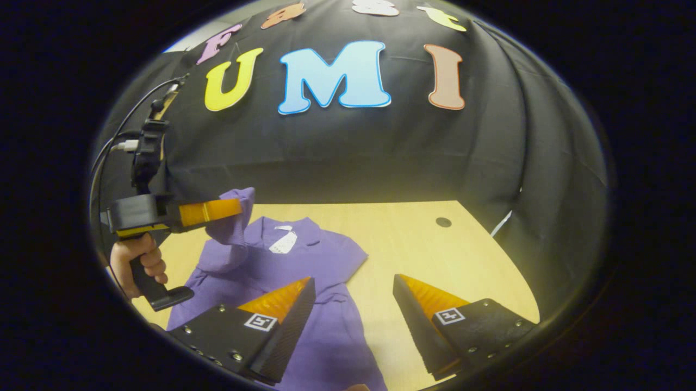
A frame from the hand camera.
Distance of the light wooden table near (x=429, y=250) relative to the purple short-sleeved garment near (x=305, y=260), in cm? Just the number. 28.1
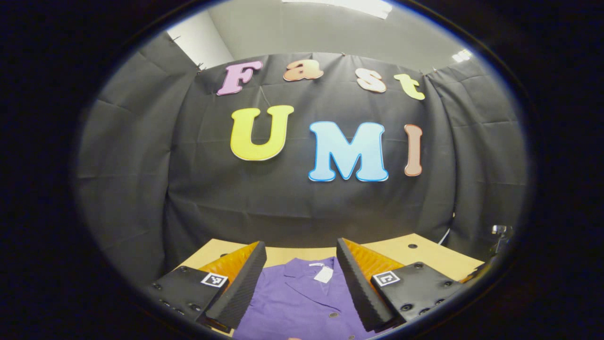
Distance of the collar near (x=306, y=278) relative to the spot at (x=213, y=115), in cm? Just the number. 108.9
